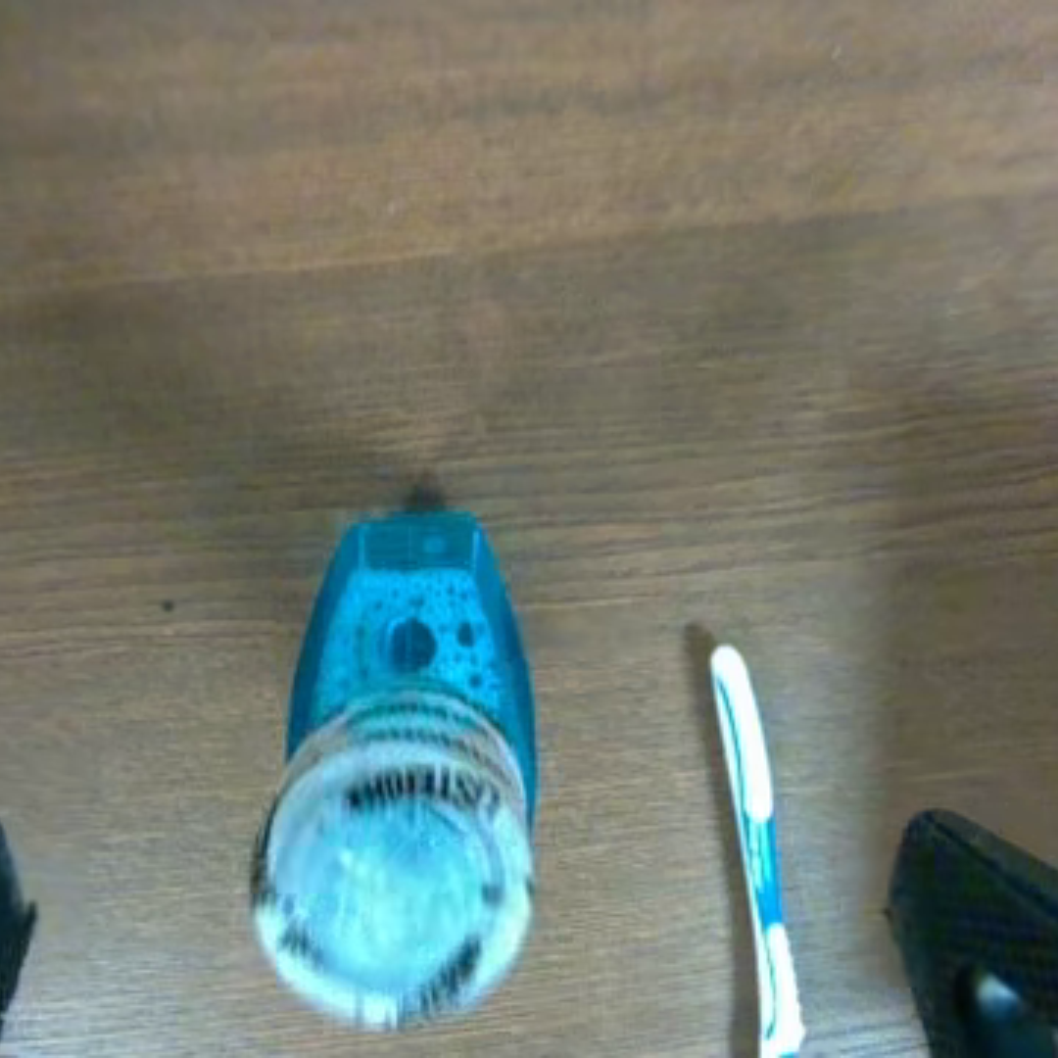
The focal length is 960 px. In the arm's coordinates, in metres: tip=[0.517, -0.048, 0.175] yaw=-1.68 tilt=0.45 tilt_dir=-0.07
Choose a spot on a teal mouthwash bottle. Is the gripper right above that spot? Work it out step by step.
Teal mouthwash bottle: pixel (409, 768)
Where the gripper would land: (459, 850)
Error right in the picture ≈ -0.006 m
Error up in the picture ≈ 0.008 m
Picture right, in the arm's axes = (cos(yaw), sin(yaw)) = (cos(-1.68), sin(-1.68)) = (-0.109, -0.994)
Picture up, in the arm's axes = (-sin(yaw), cos(yaw)) = (0.994, -0.109)
Move = error right × picture right + error up × picture up = -0.006 × (-0.109, -0.994) + 0.008 × (0.994, -0.109) = (0.009, 0.005) m
Goal = tip + move = (0.517, -0.048) + (0.009, 0.005) = (0.526, -0.043) m
Length of the move = √(0.009² + 0.005²) = 0.010 m
Lined up (within 0.02 m)? 0.010 < 0.02, so yes
